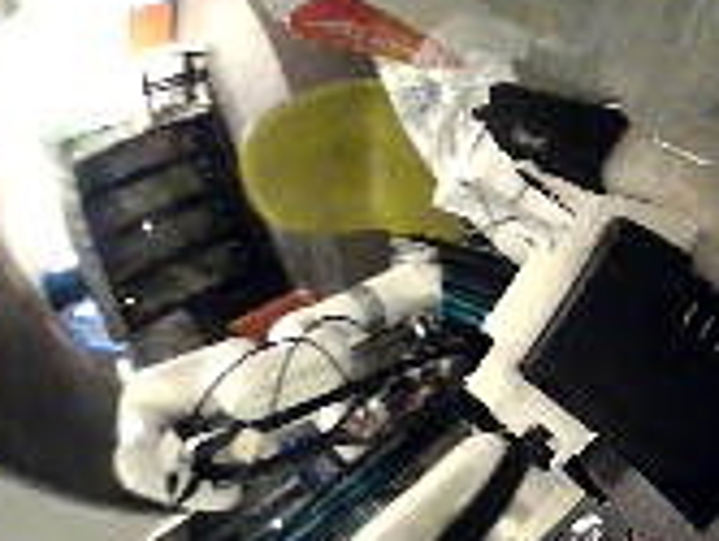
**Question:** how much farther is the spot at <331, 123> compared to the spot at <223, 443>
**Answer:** 23.7 in

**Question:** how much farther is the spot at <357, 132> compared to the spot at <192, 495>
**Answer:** 24.4 in

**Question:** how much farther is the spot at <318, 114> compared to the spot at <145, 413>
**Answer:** 19.1 in

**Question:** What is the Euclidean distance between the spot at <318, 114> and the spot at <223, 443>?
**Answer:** 33.3 in

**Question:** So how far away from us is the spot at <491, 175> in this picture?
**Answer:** 9.1 in

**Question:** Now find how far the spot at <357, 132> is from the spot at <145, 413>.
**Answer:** 34.7 in

